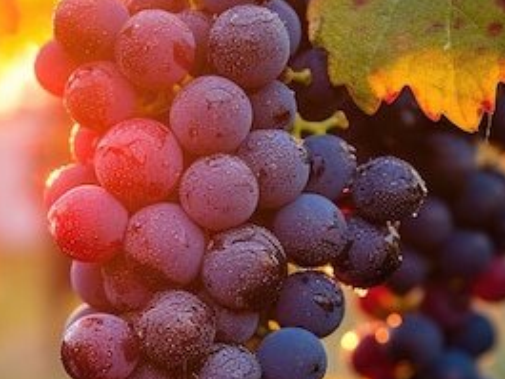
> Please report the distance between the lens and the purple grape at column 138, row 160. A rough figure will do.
0.39m
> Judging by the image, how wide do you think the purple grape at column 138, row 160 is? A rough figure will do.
0.02m
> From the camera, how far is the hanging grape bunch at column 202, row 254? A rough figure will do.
0.40m
